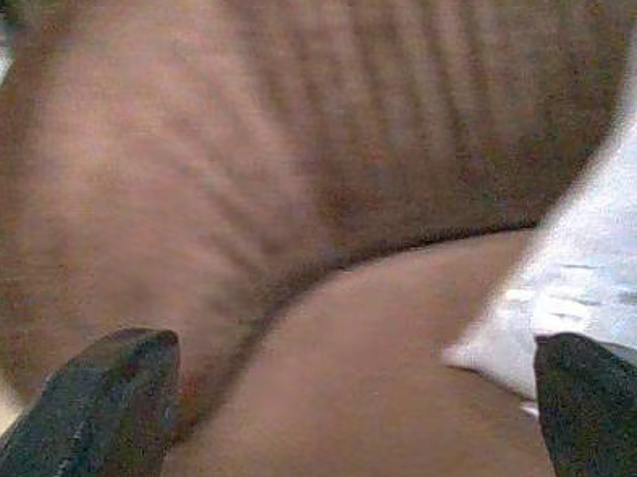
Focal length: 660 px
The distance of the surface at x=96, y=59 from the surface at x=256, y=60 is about 13.2 cm.
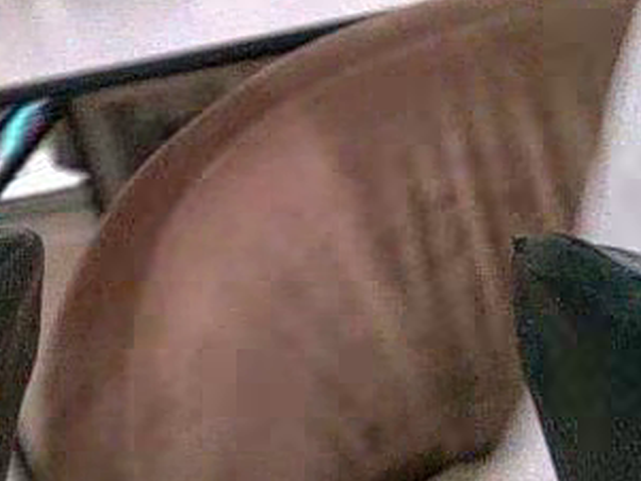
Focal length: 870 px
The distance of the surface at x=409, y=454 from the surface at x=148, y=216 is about 29.3 cm.
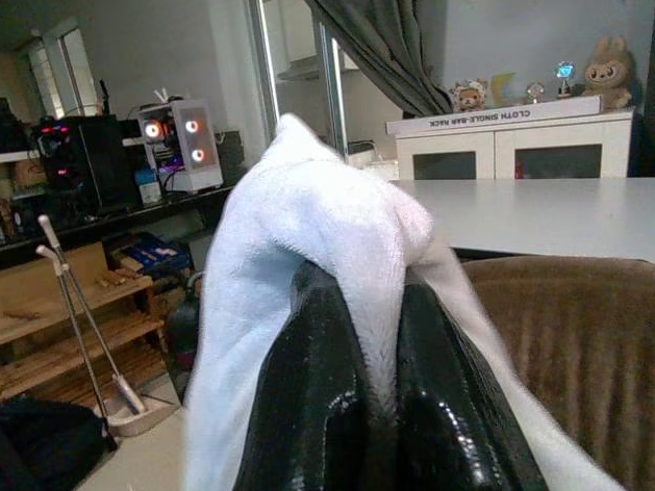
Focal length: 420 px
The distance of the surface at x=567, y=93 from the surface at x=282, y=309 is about 153.2 cm.
